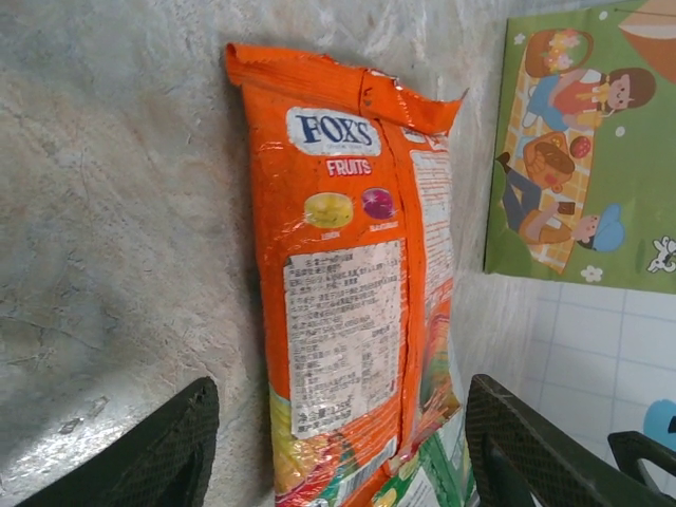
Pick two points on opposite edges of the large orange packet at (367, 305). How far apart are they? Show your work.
Actual size ≈ 16.5 cm
Endpoints: (341, 65), (387, 476)
Size in the image = √((387 − 341)² + (476 − 65)²) = 414 px
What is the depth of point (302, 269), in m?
0.122
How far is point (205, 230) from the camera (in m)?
0.115
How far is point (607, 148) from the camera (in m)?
0.288
